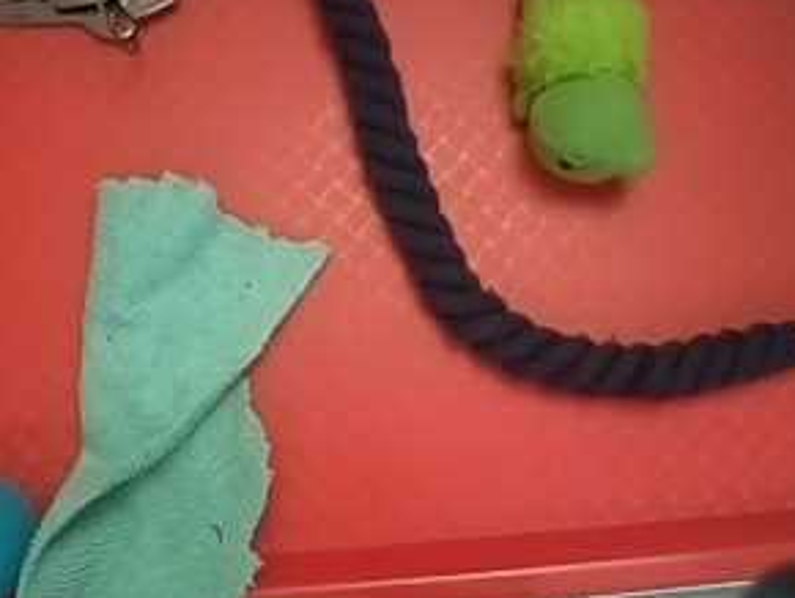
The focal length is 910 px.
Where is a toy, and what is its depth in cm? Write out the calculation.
Position in the image: (579, 64)
Edges: (517, 74), (646, 67)
Size in the image = sqrt((646 - 517)**2 + (74 - 67)**2) = 129 px
Physical size ~ 3.8 cm
Distance = focal length * physical size / size in the image = 910 * 3.8 / 129 = 26.8 cm
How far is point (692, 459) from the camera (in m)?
0.280
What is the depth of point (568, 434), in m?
0.280
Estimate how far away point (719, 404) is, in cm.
28.1
